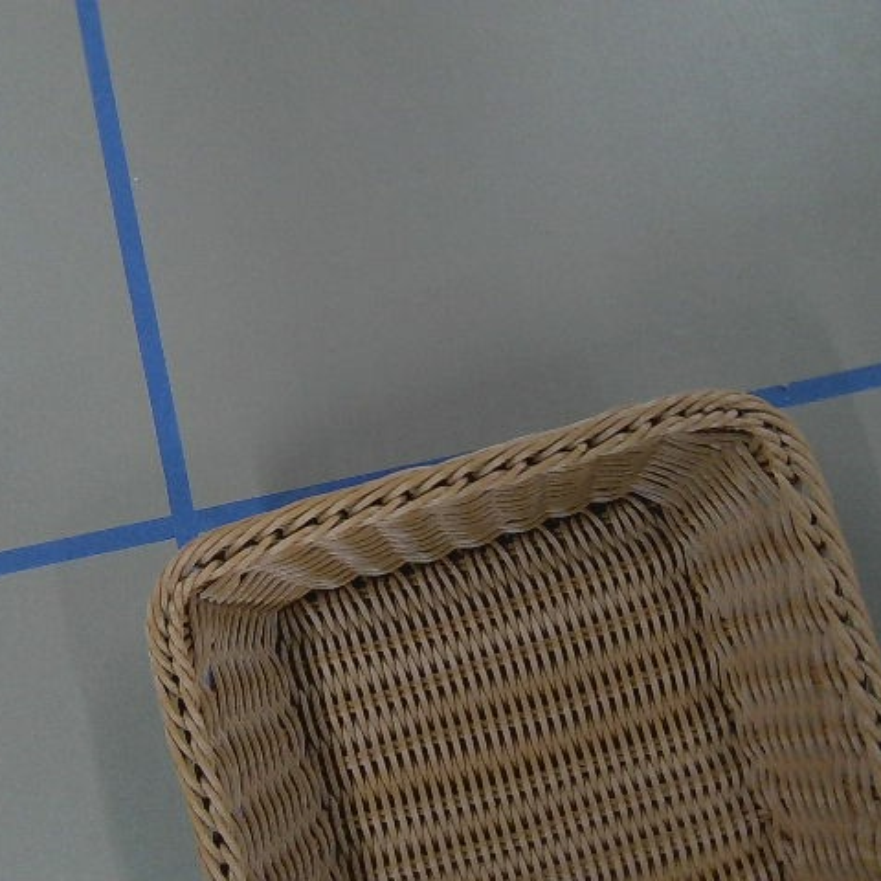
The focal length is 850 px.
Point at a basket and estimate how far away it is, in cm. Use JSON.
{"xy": [571, 652], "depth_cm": 35.0}
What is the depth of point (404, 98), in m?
0.395
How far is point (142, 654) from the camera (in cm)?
37.4
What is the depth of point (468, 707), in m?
0.352
